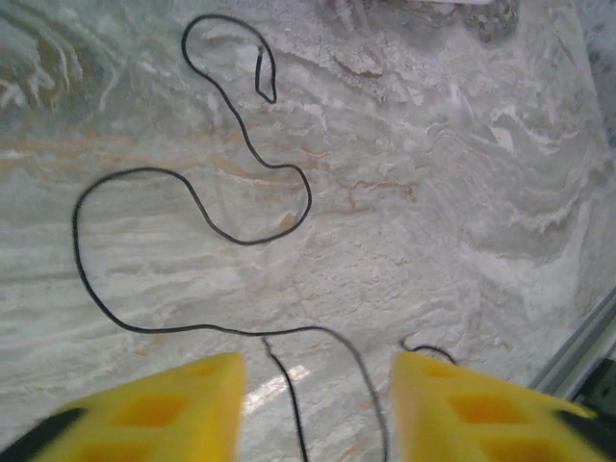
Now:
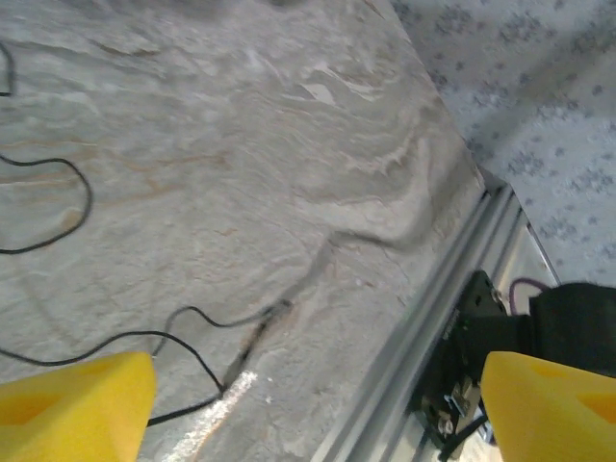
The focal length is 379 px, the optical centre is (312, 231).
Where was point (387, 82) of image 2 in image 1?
[565, 136]
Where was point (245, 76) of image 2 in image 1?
[444, 110]
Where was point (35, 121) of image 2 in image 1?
[279, 126]
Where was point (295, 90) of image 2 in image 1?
[482, 132]
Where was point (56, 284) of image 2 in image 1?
[265, 279]
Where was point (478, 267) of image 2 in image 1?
[609, 355]
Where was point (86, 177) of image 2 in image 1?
[309, 186]
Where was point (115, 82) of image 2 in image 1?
[343, 99]
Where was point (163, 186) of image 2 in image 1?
[360, 206]
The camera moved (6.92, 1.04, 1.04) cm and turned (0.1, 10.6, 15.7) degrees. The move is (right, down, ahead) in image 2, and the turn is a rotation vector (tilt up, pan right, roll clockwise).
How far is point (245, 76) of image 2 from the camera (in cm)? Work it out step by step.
Match in image 1: (444, 110)
Lens distortion: small
With the camera's turn undone = (444, 110) rotated by (-0.1, -10.6, -15.7) degrees = (335, 94)
Disparity in x = 335 - 245 = 90 px
Pixels from centre = 335 - 312 = 23 px
Depth = (focal length × move right - pixels from centre × move ahead) / disparity = (379 × 6.92 - 23 × 1.04) / 90 = (2622.68 - 23.92) / 90 = 2598.76 / 90 = 28.9 cm
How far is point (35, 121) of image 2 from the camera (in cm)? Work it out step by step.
Match in image 1: (279, 126)
Lens distortion: small
With the camera's turn undone = (279, 126) rotated by (-0.1, -10.6, -15.7) degrees = (179, 146)
Disparity in x = 179 - 35 = 144 px
Pixels from centre = 179 - 312 = -133 px
Depth = (focal length × move right - pixels from centre × move ahead) / disparity = (379 × 6.92 - (-133) × 1.04) / 144 = (2622.68 - (-138.32)) / 144 = 2761 / 144 = 19.2 cm
